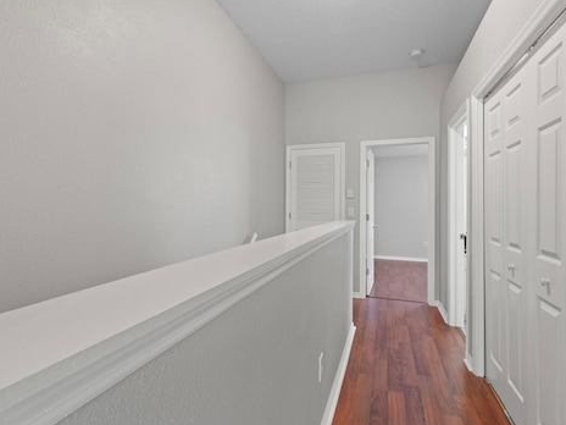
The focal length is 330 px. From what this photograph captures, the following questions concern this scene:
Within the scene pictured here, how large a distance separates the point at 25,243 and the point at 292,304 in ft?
3.56

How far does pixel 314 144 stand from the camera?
4.32 meters

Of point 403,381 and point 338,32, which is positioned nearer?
point 403,381

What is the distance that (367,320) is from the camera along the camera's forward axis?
342 centimetres

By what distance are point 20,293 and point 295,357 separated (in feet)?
3.62

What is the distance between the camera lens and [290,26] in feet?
9.94

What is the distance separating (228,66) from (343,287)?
2.15 meters

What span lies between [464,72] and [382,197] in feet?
16.5

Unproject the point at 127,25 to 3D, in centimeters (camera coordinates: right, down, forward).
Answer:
(-85, -102, 174)

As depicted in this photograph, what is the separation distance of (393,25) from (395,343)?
283 centimetres

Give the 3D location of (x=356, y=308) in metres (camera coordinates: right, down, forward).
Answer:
(0.85, 1.11, 3.82)

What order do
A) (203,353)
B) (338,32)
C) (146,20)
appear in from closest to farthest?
(203,353), (146,20), (338,32)

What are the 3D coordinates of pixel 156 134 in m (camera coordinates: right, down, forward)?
(-0.79, -0.48, 2.01)

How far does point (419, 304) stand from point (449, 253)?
1036 mm

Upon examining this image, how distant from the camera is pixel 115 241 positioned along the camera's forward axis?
170 centimetres

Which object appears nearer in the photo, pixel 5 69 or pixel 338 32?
pixel 5 69

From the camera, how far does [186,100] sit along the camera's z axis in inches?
90.6

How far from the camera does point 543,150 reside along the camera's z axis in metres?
1.47

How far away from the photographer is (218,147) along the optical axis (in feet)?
9.10

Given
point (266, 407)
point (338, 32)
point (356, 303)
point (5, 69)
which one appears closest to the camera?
point (266, 407)

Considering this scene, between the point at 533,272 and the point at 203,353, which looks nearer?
the point at 203,353

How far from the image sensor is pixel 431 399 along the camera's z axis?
6.78 feet

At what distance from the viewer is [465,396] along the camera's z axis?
2098 mm
